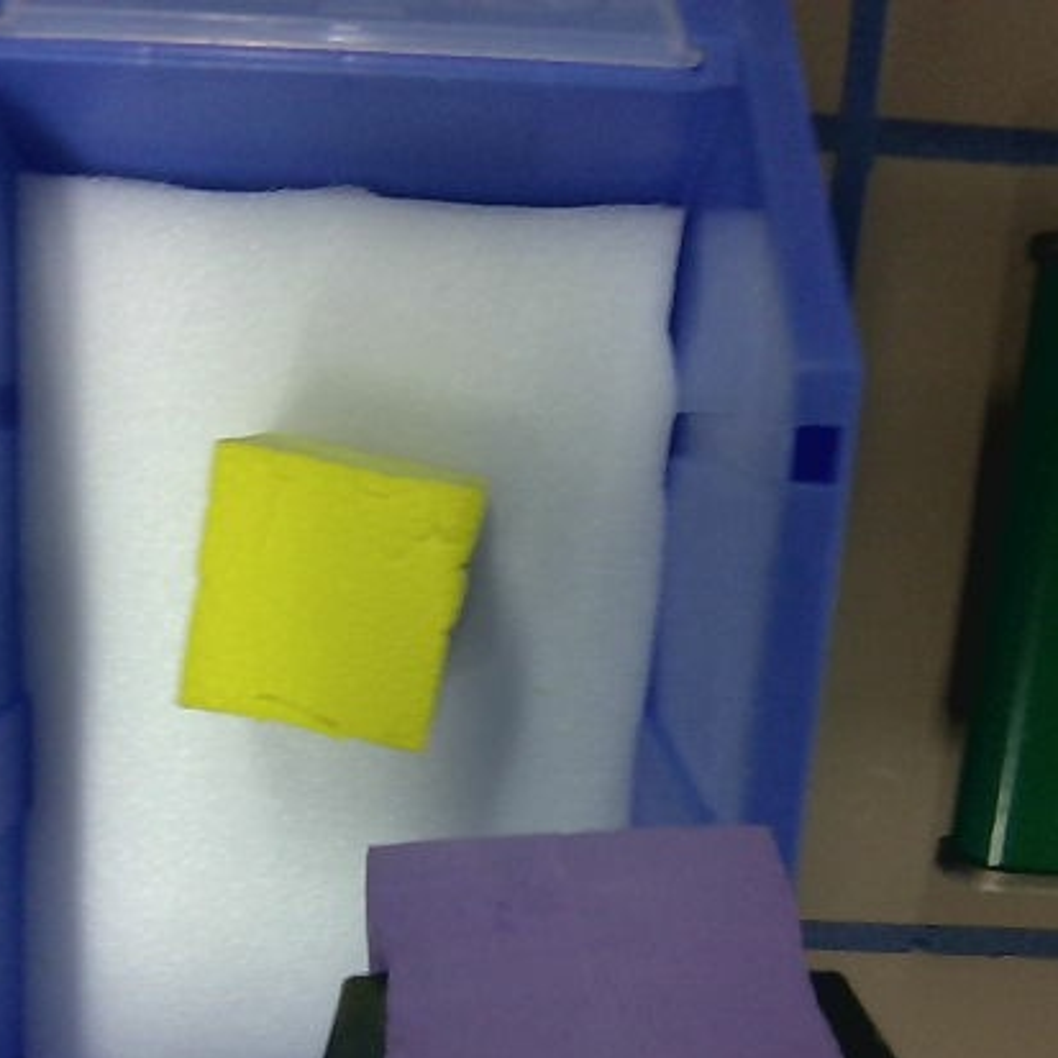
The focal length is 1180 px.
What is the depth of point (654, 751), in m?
0.311
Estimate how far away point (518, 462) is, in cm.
31.7
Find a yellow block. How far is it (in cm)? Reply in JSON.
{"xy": [334, 549], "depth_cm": 25.8}
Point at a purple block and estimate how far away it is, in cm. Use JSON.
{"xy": [613, 1056], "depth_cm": 12.5}
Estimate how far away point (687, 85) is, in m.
0.263
